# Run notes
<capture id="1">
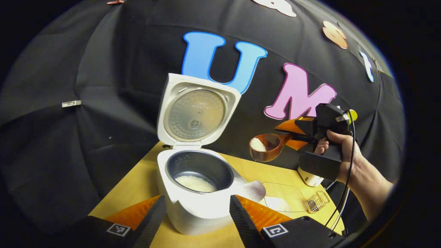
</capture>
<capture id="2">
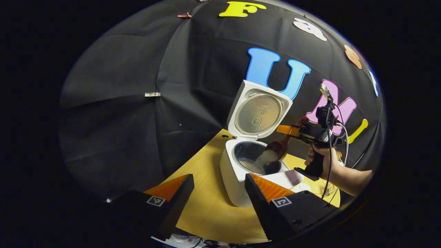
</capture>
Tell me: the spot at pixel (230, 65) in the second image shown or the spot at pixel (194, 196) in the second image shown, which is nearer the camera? the spot at pixel (194, 196) in the second image shown
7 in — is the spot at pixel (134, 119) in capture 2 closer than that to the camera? no
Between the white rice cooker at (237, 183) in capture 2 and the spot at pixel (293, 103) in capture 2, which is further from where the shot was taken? the spot at pixel (293, 103) in capture 2
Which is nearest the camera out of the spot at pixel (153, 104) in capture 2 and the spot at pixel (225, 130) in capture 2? the spot at pixel (153, 104) in capture 2
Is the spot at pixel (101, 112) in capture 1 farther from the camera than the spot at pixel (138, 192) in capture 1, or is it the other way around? the spot at pixel (101, 112) in capture 1
